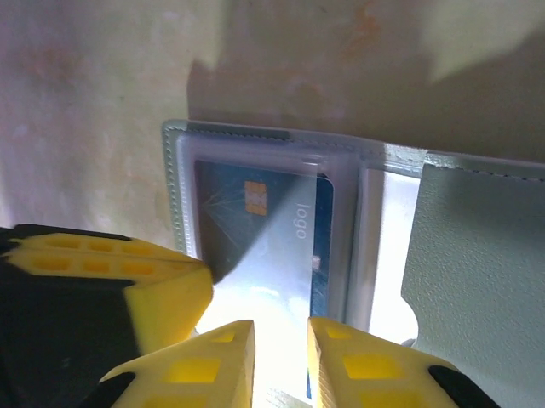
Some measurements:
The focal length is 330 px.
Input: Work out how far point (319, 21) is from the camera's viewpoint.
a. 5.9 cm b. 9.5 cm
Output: b
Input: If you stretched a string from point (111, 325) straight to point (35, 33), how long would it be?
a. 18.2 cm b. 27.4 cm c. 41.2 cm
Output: a
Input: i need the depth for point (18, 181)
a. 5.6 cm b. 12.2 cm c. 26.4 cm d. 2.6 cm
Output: c
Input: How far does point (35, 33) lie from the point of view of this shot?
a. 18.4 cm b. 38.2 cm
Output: a
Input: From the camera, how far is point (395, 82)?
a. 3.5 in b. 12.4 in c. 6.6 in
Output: a
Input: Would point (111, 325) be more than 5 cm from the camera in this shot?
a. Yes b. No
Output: a
